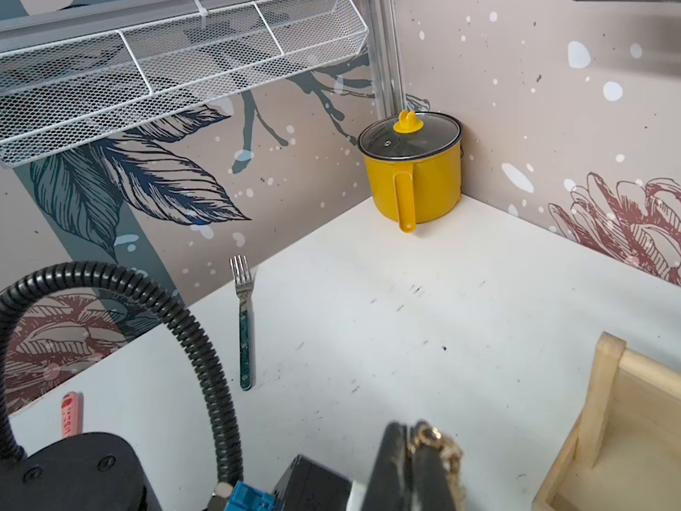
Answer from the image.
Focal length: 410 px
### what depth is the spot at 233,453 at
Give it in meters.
0.189m

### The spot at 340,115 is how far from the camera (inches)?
28.9in

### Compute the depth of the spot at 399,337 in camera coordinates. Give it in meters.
0.506m

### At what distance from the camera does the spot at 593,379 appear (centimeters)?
27.9cm

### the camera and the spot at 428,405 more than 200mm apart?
Yes

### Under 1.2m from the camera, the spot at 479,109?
Yes

